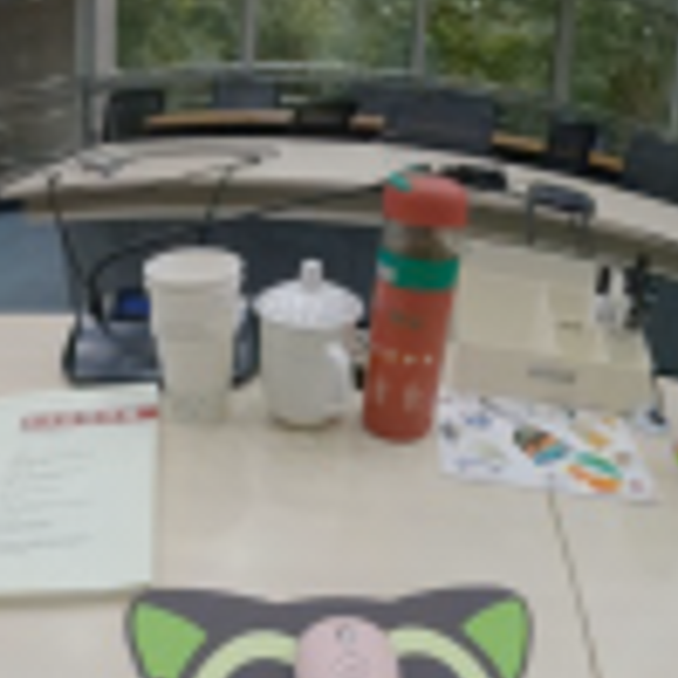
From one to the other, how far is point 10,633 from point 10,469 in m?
0.17

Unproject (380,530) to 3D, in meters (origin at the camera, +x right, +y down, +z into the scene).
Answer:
(0.030, 0.136, 0.415)

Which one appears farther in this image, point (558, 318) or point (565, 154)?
point (565, 154)

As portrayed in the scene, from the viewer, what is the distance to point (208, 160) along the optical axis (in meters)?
1.86

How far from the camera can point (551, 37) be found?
4.56 metres

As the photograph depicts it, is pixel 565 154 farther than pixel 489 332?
Yes

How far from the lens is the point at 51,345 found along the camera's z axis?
2.125 feet

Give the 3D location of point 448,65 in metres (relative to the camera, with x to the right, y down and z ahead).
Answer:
(0.930, -2.401, 4.708)

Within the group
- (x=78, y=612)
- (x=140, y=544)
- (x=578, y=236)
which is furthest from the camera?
(x=578, y=236)

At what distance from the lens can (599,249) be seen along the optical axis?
1.59 metres

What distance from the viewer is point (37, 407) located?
0.51m

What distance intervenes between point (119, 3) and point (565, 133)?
12.662ft

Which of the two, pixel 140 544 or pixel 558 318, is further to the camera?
pixel 558 318

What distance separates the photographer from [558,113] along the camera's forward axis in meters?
4.87

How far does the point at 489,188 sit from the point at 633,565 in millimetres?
1324

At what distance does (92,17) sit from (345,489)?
5153 mm

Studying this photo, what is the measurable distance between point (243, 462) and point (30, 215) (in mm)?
1577

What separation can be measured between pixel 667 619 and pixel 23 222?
4.67 m

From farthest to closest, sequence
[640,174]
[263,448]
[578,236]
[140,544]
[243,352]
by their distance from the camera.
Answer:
1. [640,174]
2. [578,236]
3. [243,352]
4. [263,448]
5. [140,544]

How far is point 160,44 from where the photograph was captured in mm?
4501

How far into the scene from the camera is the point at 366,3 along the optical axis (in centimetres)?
443.5

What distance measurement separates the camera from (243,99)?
3.99 metres

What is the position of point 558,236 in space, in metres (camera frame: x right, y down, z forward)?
(0.595, -0.304, 1.563)
